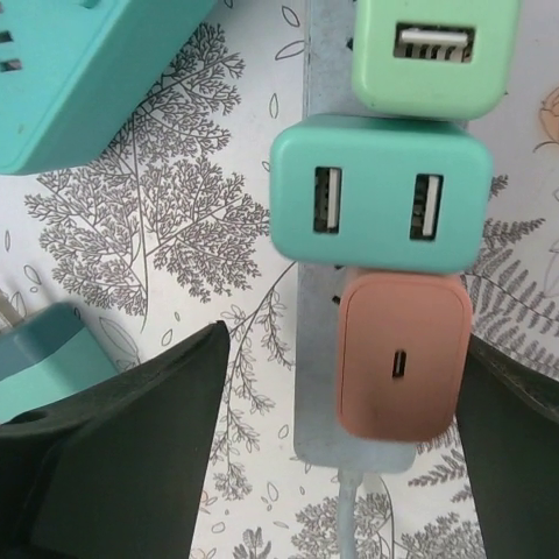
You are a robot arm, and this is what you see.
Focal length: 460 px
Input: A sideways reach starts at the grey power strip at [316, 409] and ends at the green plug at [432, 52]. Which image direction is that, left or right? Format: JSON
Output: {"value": "right"}
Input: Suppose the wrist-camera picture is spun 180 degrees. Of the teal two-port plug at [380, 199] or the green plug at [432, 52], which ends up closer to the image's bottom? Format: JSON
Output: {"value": "the green plug"}
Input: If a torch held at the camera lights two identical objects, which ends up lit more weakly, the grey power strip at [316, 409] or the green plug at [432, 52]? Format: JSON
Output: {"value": "the grey power strip"}
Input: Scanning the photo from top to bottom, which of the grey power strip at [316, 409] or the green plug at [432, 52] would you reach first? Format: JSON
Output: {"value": "the green plug"}
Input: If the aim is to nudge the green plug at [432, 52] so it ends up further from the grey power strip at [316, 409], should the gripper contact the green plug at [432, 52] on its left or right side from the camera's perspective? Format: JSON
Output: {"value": "left"}
